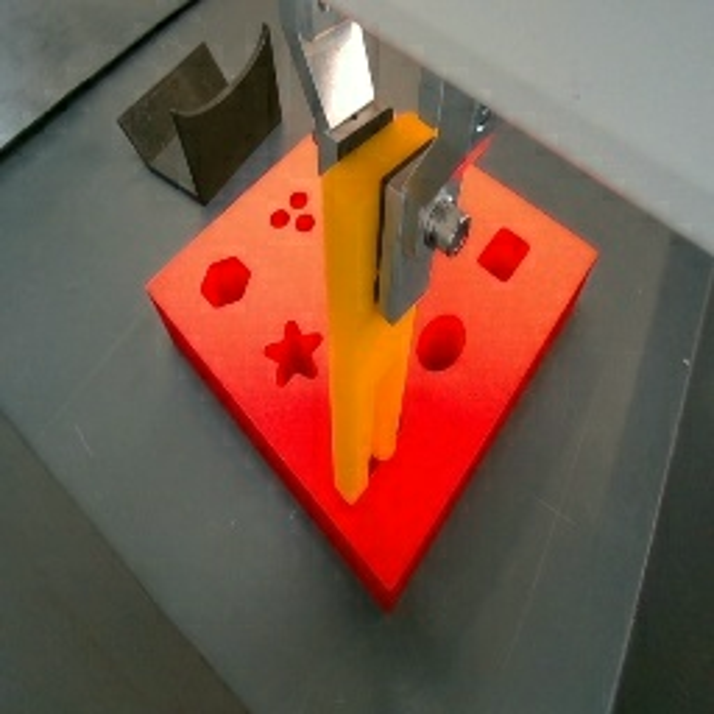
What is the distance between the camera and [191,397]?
32.8 centimetres

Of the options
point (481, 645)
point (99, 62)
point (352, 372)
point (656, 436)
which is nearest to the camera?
point (352, 372)

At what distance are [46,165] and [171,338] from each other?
0.810ft

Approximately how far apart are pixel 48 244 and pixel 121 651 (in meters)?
0.307

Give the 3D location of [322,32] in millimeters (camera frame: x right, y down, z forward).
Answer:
(-7, -62, 108)

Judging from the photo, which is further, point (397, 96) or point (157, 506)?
point (397, 96)

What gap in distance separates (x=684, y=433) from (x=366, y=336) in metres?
0.263

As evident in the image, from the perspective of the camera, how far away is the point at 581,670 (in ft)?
0.795

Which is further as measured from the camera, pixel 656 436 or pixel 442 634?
pixel 656 436

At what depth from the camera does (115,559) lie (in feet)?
0.897

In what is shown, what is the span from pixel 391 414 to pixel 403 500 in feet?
0.156

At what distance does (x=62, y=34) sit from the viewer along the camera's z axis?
490mm

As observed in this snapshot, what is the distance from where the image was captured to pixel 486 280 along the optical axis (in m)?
0.297

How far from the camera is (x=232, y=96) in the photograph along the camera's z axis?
0.397m

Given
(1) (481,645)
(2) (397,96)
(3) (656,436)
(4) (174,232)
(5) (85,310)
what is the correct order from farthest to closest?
(2) (397,96)
(4) (174,232)
(5) (85,310)
(3) (656,436)
(1) (481,645)

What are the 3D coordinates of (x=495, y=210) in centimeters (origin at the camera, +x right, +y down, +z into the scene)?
(10.9, -8.3, 32.4)

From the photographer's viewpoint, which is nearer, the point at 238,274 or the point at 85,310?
the point at 238,274

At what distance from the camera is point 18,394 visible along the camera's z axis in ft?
1.102

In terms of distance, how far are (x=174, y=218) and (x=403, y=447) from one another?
0.287m

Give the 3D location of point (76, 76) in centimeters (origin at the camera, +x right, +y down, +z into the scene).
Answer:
(-31.1, -24.3, 49.5)

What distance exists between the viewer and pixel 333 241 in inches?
5.12

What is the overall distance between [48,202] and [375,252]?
17.15 inches

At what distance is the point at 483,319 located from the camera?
284mm
